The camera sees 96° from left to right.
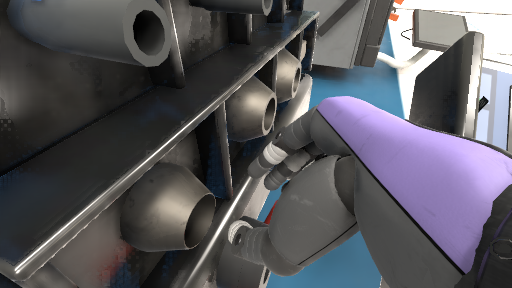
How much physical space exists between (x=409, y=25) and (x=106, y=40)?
156.19 inches

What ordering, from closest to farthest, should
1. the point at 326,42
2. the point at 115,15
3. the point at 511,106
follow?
1. the point at 115,15
2. the point at 511,106
3. the point at 326,42

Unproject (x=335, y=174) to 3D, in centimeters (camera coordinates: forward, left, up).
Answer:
(8.1, -2.8, -1.1)

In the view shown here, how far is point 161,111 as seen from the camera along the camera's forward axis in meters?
0.165

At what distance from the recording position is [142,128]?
0.148 metres

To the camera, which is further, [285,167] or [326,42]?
[326,42]

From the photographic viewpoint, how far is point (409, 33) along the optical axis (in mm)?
2747

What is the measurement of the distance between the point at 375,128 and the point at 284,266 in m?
0.065

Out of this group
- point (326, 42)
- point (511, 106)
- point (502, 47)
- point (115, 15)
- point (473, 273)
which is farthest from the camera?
point (502, 47)

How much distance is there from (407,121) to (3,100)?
0.186m

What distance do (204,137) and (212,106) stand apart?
4.8 cm

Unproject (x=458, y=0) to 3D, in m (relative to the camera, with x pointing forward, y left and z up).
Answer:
(3.825, -3.321, 2.353)

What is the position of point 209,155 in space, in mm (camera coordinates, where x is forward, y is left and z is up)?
(228, 45, -11)

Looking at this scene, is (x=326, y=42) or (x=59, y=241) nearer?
(x=59, y=241)

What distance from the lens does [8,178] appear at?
0.374 ft

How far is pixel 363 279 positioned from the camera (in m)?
0.618

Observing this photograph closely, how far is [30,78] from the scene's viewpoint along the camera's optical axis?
123 mm

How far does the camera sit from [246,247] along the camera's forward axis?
4.75 inches

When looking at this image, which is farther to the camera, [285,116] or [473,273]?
[285,116]

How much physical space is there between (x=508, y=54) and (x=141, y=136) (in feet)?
10.530

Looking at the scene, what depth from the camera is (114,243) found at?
0.515 ft

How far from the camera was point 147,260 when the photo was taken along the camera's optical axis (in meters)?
0.195

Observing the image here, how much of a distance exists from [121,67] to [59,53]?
0.041 meters
